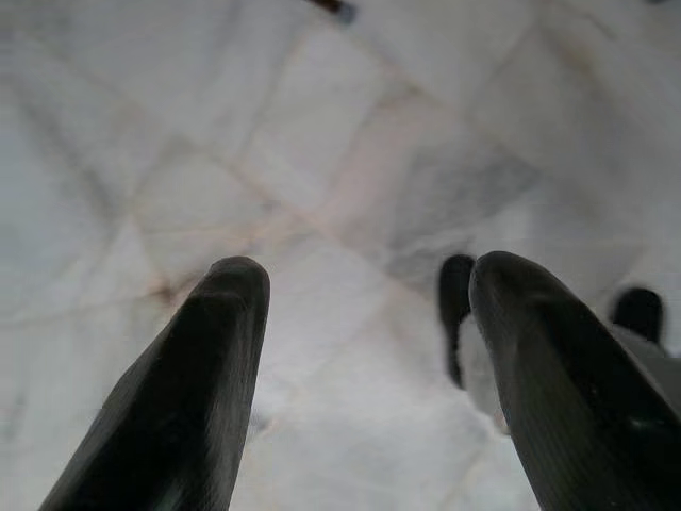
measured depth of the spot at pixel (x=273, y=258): 0.666 m.
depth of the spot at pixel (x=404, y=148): 0.637 m.
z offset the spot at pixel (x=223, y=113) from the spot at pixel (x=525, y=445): 0.599 m.
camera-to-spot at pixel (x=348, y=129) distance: 0.643 m.
